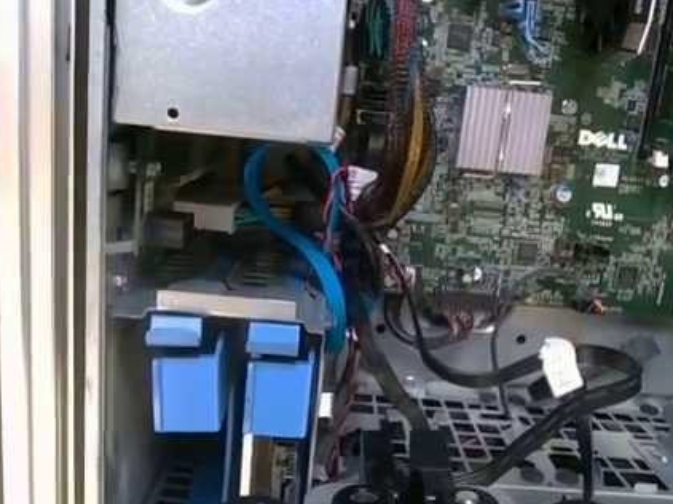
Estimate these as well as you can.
Input: Which is closer to the camera if you compare the disk at (276, 399) and the spot at (31, 190)?
Output: the disk at (276, 399)
Input: What is the distance between the camera and the spot at (539, 137)? In inches, please.
Output: 12.2 in
Input: Checking: how far is the spot at (152, 445) from my camera right now? In inches, please.
Output: 11.1 in
